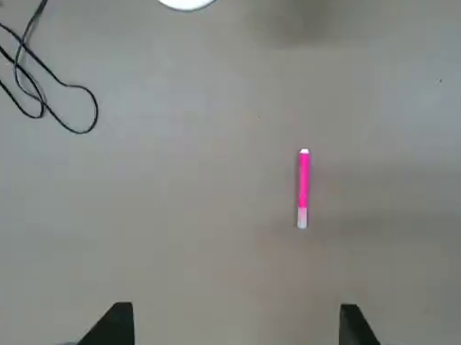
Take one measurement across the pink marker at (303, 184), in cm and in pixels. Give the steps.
Physical span ≈ 13.5 cm
Edge pixels: (302, 229), (304, 148)
Span in the image = √((304 − 302)² + (229 − 148)²) = 81 px
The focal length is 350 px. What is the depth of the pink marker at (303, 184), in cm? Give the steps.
Distance = focal length × physical span / span in the image = 350 × 13.5 / 81 = 58.3 cm
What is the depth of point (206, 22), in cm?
54.9
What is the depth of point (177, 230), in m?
0.61
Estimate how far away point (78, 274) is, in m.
0.62
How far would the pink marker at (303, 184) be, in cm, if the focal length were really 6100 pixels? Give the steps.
Distance = focal length × physical span / span in the image = 6100 × 13.5 / 81 = 1016.7 cm
